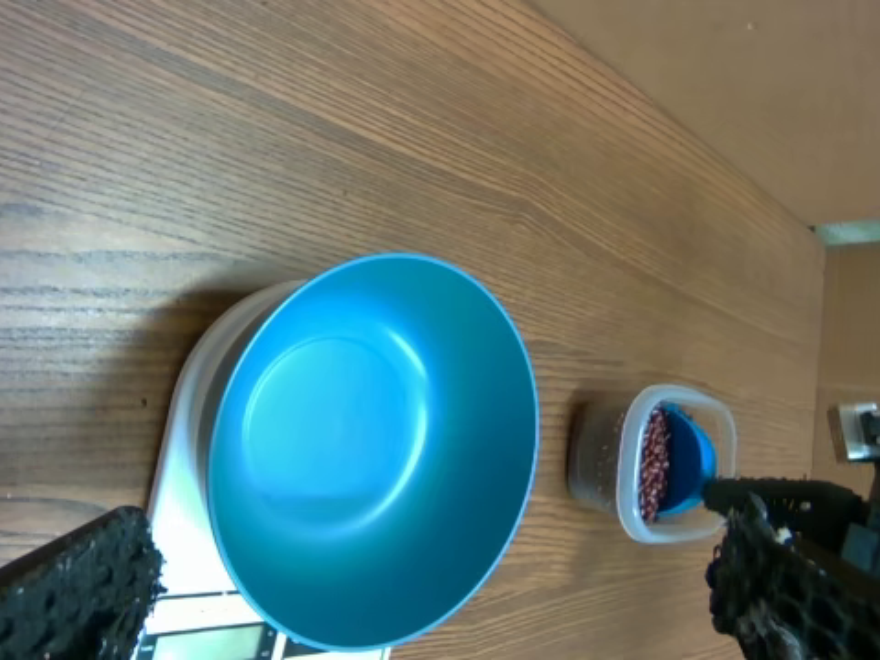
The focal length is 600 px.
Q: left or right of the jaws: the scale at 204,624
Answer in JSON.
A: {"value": "left"}
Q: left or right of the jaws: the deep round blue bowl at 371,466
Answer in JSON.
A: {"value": "left"}
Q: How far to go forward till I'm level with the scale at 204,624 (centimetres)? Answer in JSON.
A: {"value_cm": 12.0}
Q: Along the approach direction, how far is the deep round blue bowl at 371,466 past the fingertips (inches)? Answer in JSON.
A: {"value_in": 7.1}
